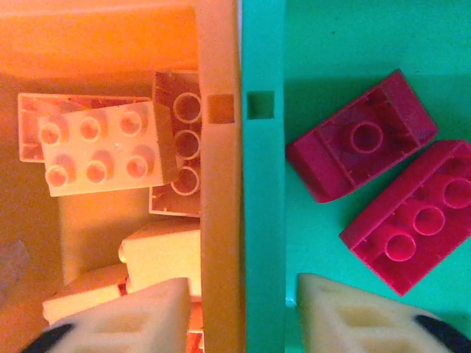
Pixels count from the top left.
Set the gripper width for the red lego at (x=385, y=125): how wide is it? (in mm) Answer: 31 mm or so.
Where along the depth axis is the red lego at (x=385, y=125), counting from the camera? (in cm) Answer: The camera is 12.2 cm from the red lego at (x=385, y=125).
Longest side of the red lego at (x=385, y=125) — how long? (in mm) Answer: I'd put the red lego at (x=385, y=125) at 58 mm.
